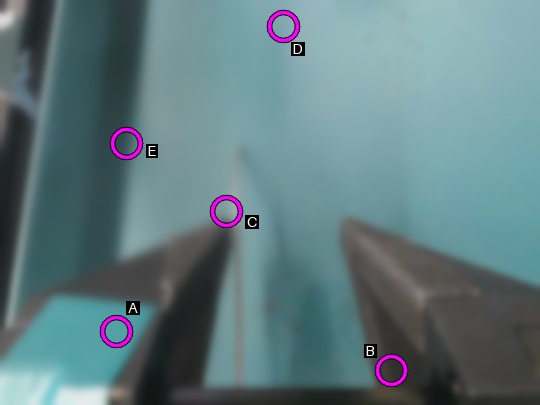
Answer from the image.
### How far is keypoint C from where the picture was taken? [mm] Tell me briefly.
About 195 millimeters.

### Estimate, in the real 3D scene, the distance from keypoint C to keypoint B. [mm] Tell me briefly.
Best guess: 94 millimeters.

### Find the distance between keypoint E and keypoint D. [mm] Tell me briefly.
Close to 75 millimeters.

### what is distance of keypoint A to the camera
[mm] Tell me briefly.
76 millimeters or so.

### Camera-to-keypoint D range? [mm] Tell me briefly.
I'd say 212 millimeters.

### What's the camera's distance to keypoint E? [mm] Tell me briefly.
200 millimeters or so.

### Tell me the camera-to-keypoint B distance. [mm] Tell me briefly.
The depth is 118 millimeters.

